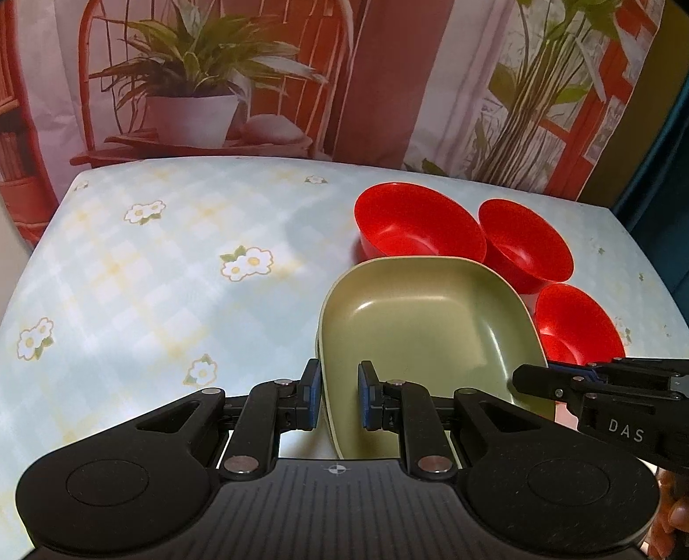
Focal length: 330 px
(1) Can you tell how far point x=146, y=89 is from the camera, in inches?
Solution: 13.6in
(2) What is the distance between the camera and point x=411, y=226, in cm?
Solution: 30.9cm
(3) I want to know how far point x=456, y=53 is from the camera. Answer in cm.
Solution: 35.3cm
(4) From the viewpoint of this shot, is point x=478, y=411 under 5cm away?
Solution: No
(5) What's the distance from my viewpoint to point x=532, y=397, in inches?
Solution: 6.9in
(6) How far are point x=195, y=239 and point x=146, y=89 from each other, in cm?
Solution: 28.3cm
